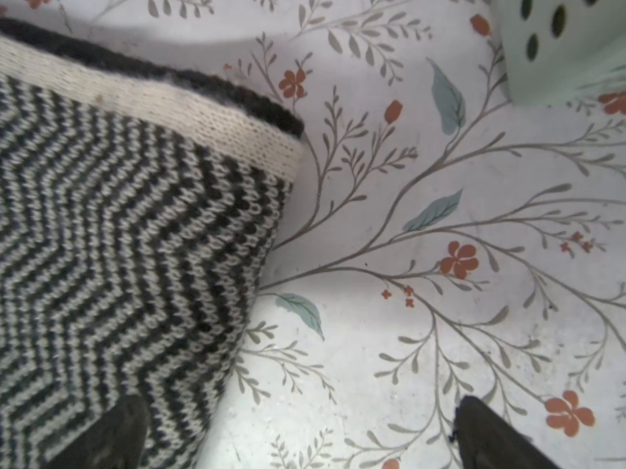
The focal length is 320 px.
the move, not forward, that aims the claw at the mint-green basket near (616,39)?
8.1 cm to the right / 9.3 cm up
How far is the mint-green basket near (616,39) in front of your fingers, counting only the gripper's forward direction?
roughly 3.3 cm
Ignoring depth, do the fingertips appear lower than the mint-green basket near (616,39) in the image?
yes
